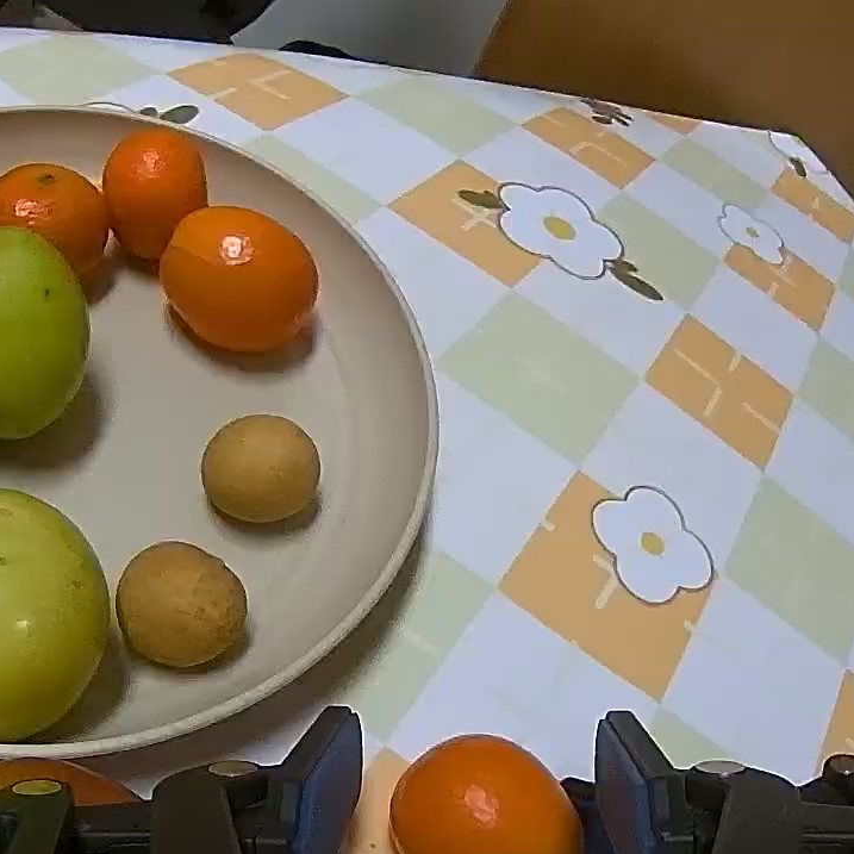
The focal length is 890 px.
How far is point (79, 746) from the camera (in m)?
0.135
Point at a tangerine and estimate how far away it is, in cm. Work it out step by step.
Pixel: (482, 823)
Edge pixels: (392, 796), (580, 843)
Apparent size = √((580 - 392)² + (843 - 796)²) = 194 px
True size ≈ 3.5 cm
Distance = focal length × true size / apparent size = 890 × 3.5 / 194 = 16.1 cm
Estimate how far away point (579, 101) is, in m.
0.395
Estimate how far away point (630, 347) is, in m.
0.289
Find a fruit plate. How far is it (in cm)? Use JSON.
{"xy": [119, 462], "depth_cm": 18.9}
